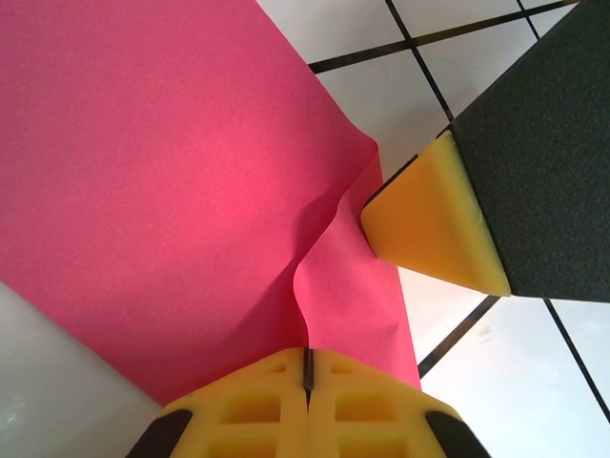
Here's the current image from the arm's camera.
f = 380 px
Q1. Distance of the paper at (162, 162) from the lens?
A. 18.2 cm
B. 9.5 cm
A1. B. 9.5 cm

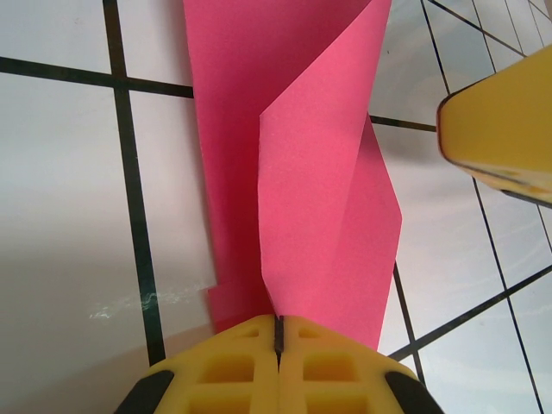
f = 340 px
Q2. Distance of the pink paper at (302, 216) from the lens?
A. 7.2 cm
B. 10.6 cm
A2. B. 10.6 cm

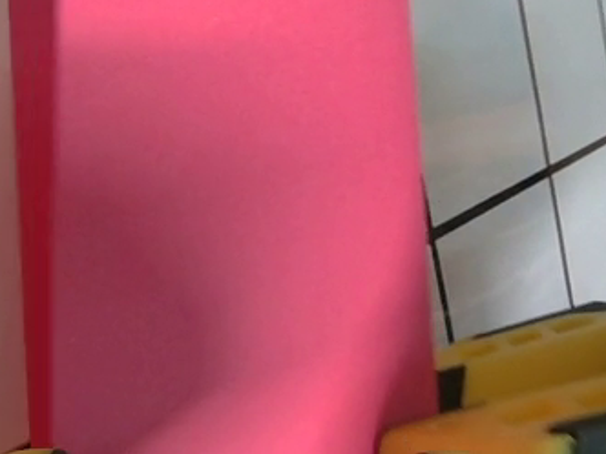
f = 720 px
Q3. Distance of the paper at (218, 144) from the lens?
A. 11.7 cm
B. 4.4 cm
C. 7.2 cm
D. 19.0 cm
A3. A. 11.7 cm

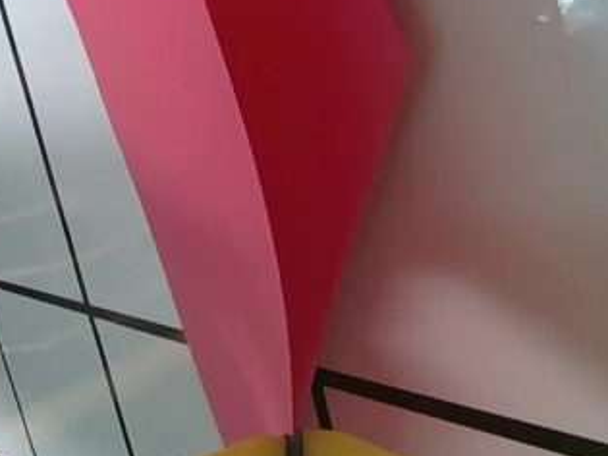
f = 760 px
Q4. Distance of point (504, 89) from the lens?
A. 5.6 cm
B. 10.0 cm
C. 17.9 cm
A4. B. 10.0 cm

